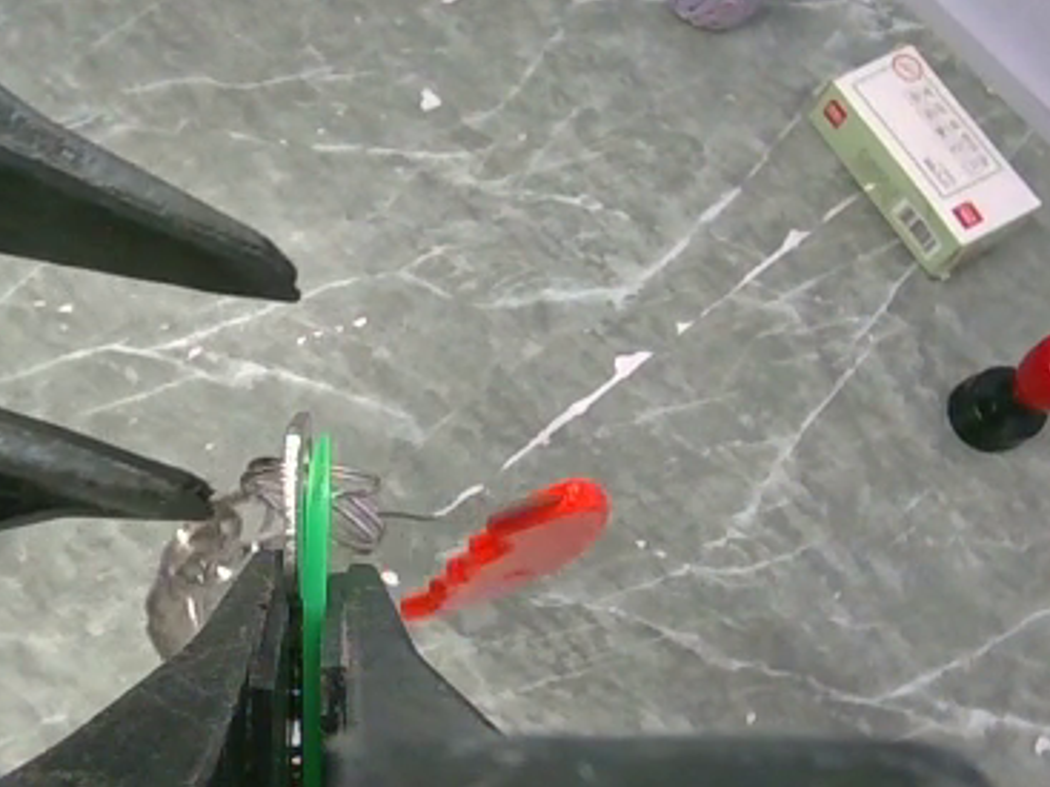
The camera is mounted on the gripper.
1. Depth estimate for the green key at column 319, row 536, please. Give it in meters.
The camera is 0.133 meters from the green key at column 319, row 536.
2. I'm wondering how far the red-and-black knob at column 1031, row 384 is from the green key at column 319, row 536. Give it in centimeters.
Roughly 49.7 centimeters.
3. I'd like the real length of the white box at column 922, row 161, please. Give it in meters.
About 0.113 meters.
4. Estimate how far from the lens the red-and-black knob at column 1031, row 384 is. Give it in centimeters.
I'd estimate 51.6 centimeters.
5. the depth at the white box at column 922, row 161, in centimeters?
Approximately 57.1 centimeters.
